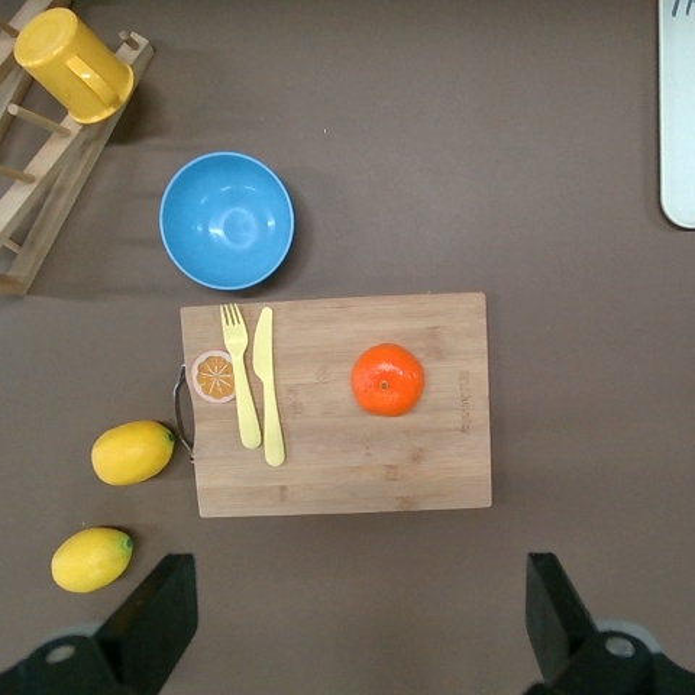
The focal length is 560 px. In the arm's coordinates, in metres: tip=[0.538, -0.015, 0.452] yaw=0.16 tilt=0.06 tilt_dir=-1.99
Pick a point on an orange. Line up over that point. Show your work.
Orange: at (388, 380)
Going straight down, the gripper lands at: (402, 360)
Gap right in the picture ≈ -0.013 m
Gap up in the picture ≈ -0.017 m
Picture right, in the arm's axes = (cos(yaw), sin(yaw)) = (cos(0.16), sin(0.16)) = (0.987, 0.159)
Picture up, in the arm's axes = (-sin(yaw), cos(yaw)) = (-0.159, 0.987)
Move = gap right × picture right + gap up × picture up = -0.013 × (0.987, 0.159) + (-0.017) × (-0.159, 0.987) = (-0.010, -0.019) m
Target = tip + move = (0.538, -0.015) + (-0.010, -0.019) = (0.528, -0.034) m
Length of the move = √((-0.010)² + (-0.019)²) = 0.021 m
Lined up before the move (within 0.02 m)? 0.021 ≥ 0.02, so no
